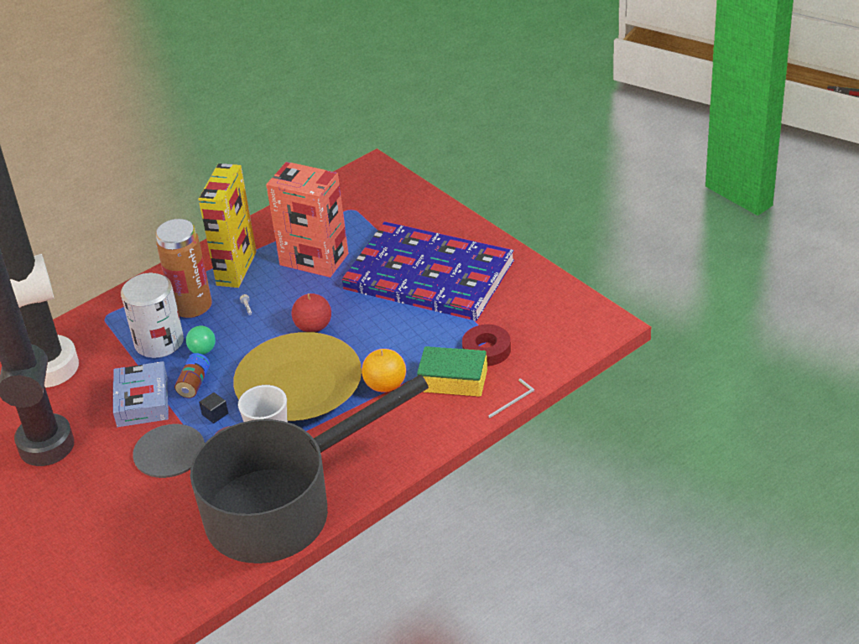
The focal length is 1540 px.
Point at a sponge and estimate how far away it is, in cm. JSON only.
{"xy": [454, 370], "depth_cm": 216.9}
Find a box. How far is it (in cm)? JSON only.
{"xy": [308, 219], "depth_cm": 233.9}
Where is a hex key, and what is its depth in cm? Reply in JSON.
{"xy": [515, 400], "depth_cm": 216.3}
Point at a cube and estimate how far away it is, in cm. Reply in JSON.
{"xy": [213, 407], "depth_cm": 215.9}
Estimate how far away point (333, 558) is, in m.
2.84
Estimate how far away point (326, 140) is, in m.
3.87
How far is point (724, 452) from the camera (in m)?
2.97
